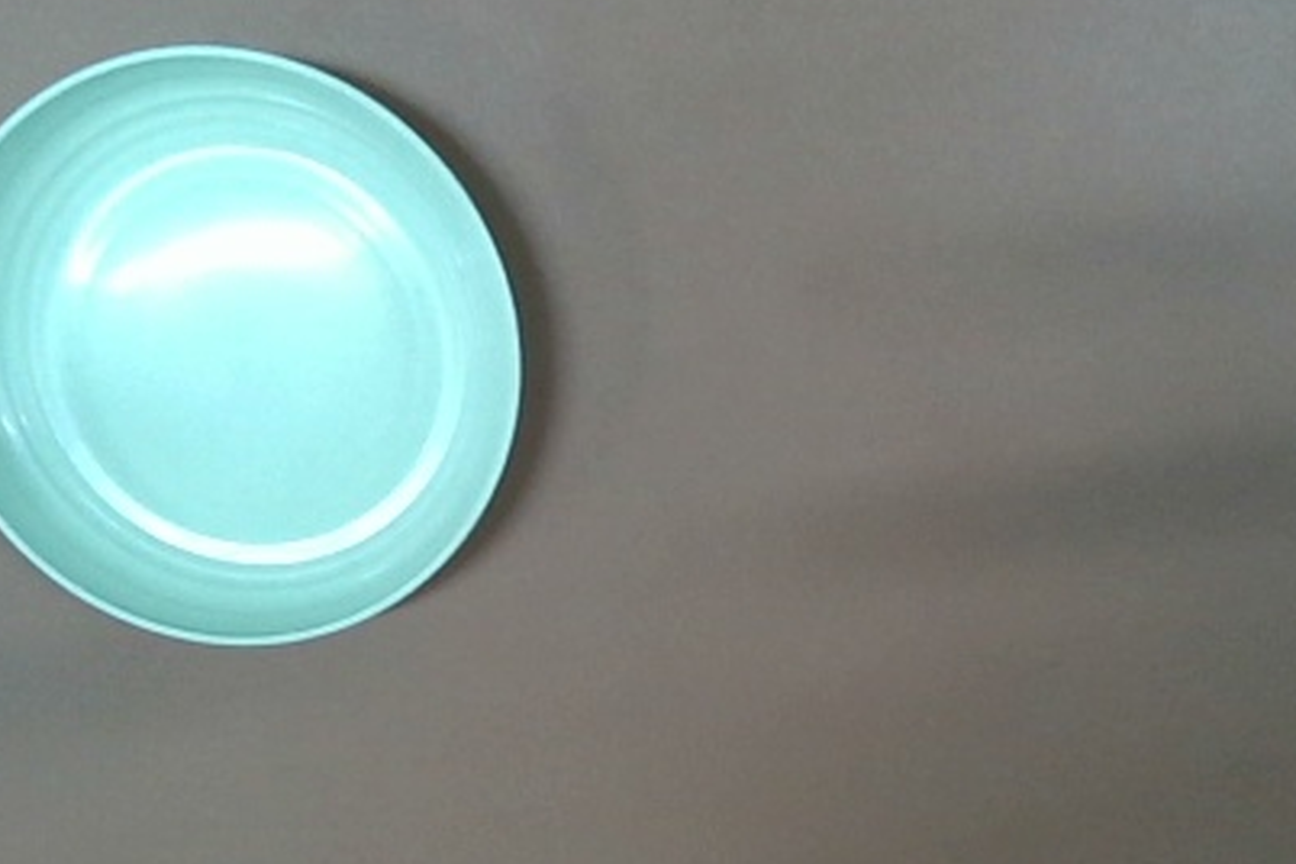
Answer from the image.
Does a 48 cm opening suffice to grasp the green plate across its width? yes
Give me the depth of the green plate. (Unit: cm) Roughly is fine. That's 43 cm.
